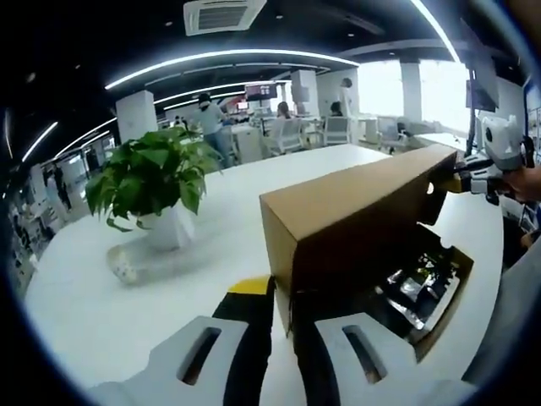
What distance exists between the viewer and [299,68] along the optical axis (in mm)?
5365

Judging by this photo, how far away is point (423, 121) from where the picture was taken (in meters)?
3.26

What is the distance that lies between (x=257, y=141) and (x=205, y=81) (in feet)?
13.34

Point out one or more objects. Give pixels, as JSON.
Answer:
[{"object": "lid", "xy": [355, 208]}]

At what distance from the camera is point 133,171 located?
27.3 centimetres

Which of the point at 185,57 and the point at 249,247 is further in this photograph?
the point at 185,57

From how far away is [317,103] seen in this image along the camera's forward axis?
6.08 metres

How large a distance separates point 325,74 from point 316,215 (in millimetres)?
7629

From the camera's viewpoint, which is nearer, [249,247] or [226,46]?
[249,247]

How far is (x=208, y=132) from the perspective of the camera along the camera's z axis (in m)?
2.47

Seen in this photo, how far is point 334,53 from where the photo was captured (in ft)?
13.32

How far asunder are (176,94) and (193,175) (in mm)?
6501

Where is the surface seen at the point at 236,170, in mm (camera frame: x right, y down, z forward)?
(-219, -136, 924)

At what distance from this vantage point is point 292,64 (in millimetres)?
4904

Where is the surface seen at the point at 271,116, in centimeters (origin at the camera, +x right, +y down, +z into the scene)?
(-12.1, -157.0, 329.2)

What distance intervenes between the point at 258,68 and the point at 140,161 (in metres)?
6.41

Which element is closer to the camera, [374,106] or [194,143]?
[194,143]

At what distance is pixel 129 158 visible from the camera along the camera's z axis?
9.95 inches
